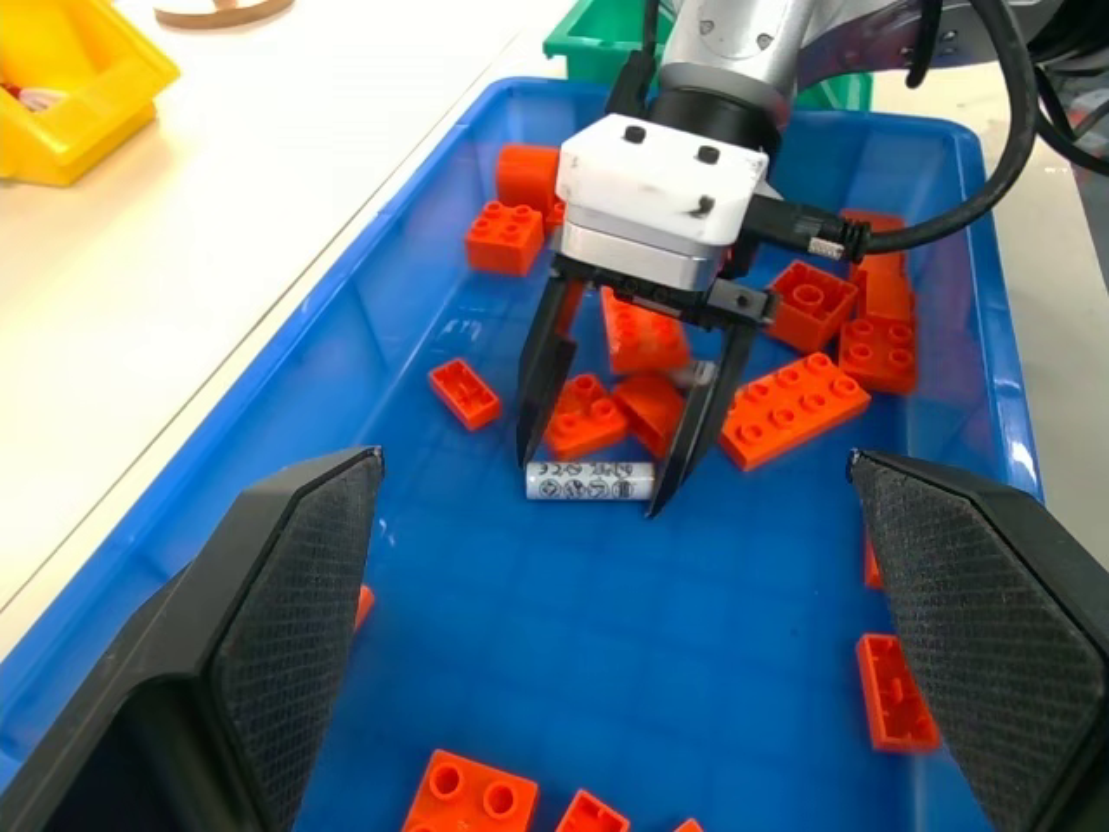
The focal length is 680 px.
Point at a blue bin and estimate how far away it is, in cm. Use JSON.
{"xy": [661, 666], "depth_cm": 20.6}
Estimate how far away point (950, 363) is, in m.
0.231
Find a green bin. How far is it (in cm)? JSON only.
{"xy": [583, 30], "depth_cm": 36.1}
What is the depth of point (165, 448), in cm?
27.4
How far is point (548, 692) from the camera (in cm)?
20.3
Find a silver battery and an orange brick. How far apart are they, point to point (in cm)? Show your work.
Silver battery: pixel (548, 481), depth: about 23.9 cm
Orange brick: pixel (803, 399), depth: about 25.4 cm
Difference in the image plane: about 10.0 cm
Depth difference = 25.4 - 23.9 = 1.5 cm
Total distance = sqrt(difference in the image plane^2 + depth difference^2) = sqrt(10.0^2 + 1.5^2) = 10.1 cm
